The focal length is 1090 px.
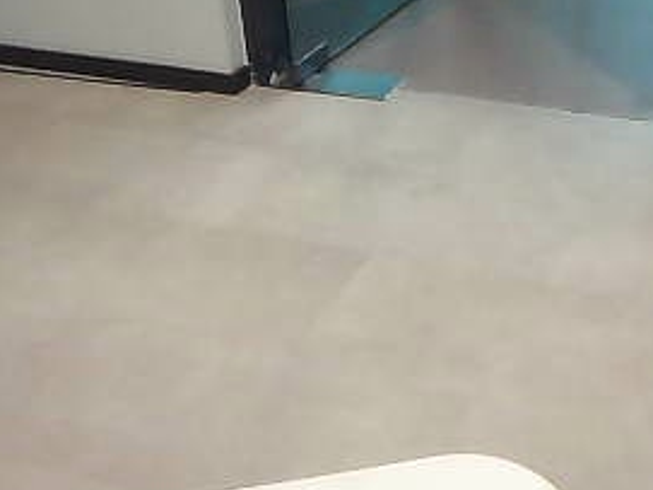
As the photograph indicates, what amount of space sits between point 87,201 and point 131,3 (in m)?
0.669

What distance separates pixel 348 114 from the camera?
2509 millimetres

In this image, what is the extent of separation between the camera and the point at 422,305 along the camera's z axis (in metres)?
1.807

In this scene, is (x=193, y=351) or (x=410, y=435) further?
(x=193, y=351)

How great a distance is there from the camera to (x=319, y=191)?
2.187 meters

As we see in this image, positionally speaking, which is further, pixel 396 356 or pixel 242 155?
pixel 242 155

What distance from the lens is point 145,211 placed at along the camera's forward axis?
218.7 centimetres

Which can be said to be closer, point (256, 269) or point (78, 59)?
point (256, 269)

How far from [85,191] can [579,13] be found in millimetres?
1475

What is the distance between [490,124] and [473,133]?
57mm

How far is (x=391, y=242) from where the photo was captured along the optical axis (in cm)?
198.9

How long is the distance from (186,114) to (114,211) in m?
0.465

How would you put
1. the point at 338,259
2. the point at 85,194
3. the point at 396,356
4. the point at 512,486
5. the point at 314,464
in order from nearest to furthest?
the point at 512,486 → the point at 314,464 → the point at 396,356 → the point at 338,259 → the point at 85,194

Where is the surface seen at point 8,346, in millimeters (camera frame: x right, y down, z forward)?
(-495, 156, 1834)

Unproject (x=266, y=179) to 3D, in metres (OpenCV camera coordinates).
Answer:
(-0.122, -0.133, 2.263)

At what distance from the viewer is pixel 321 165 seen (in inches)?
90.38

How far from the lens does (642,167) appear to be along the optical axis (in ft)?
7.048

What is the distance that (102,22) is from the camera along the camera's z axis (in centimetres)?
278.1

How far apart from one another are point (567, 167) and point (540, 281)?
43.3cm

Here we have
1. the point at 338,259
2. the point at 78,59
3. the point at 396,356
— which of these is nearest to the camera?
the point at 396,356

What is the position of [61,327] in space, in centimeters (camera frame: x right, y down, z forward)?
(-42.4, 12.9, 186.6)

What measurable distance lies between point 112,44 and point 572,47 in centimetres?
116.5

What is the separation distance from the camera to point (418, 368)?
1.660m
